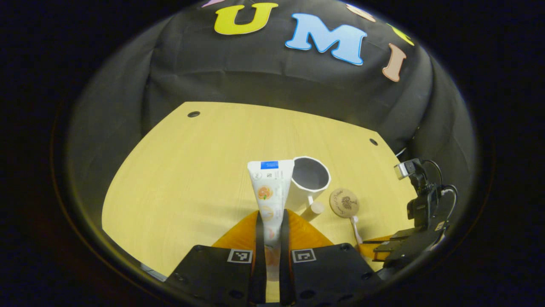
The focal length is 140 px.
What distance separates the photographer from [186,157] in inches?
14.17

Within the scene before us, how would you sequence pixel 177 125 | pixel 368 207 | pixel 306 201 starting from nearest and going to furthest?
1. pixel 306 201
2. pixel 368 207
3. pixel 177 125

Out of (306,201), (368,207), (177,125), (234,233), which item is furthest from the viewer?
(177,125)

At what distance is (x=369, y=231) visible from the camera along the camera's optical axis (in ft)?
0.845

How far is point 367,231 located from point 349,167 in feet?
0.877

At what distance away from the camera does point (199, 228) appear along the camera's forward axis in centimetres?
22.7

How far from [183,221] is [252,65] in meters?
0.764

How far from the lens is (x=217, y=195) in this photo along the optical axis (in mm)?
297

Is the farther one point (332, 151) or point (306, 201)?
point (332, 151)

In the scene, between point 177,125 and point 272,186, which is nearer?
point 272,186

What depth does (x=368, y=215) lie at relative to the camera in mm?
298

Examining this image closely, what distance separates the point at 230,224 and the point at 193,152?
27.1 centimetres

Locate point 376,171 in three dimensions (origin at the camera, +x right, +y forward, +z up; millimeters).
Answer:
(433, 443, -64)

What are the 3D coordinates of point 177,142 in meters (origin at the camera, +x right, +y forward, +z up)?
(-0.335, 0.397, 0.060)

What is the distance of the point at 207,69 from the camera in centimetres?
54.1

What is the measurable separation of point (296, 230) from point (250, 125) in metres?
0.500

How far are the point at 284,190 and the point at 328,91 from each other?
69.9cm

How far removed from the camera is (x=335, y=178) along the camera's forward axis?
390 mm

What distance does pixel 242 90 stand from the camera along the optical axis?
0.633m

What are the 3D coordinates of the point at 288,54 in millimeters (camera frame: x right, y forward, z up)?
(79, 478, 566)

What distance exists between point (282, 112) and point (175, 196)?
2.067ft

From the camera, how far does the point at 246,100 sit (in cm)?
67.1

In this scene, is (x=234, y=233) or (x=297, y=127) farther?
(x=297, y=127)
